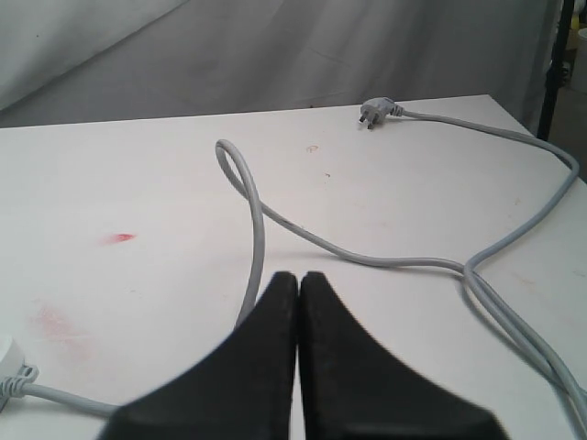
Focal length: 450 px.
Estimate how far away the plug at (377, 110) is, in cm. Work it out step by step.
Real size ≈ 5.4 cm
Edge pixels: (359, 118), (396, 103)
Size in the image = √((396 − 359)² + (118 − 103)²) = 40 px
Depth = focal length × real size ÷ size in the image = 450 × 5.4 ÷ 40 = 60.8 cm
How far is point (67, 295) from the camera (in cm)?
38.1
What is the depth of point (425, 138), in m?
0.583
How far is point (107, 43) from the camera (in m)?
0.880
